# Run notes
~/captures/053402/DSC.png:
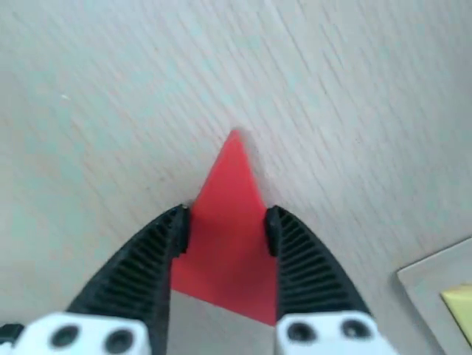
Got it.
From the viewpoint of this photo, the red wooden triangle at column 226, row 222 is 0.119 m away.
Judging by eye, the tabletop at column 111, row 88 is 0.104 m from the camera.
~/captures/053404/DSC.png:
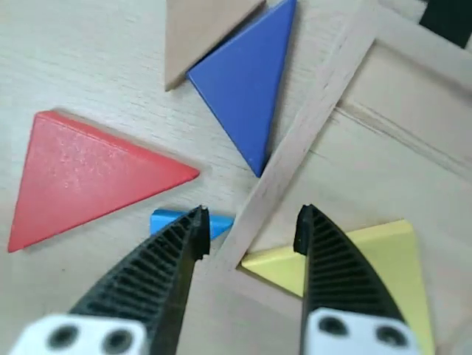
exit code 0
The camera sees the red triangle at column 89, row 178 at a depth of 0.143 m.
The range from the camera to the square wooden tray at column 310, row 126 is 0.126 m.
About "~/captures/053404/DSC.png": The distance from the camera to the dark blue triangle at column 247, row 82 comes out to 0.125 m.
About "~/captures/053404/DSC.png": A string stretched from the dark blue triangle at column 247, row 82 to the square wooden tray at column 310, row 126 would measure 0.029 m.
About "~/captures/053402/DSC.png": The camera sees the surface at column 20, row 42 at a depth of 0.099 m.
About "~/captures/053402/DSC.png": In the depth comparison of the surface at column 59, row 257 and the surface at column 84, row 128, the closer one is the surface at column 84, row 128.
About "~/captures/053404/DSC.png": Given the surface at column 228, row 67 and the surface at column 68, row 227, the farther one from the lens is the surface at column 68, row 227.
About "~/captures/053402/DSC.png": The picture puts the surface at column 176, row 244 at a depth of 0.108 m.
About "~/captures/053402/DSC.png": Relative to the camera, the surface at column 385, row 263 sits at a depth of 0.131 m.
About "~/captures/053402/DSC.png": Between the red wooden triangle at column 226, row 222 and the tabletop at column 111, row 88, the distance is 0.058 m.
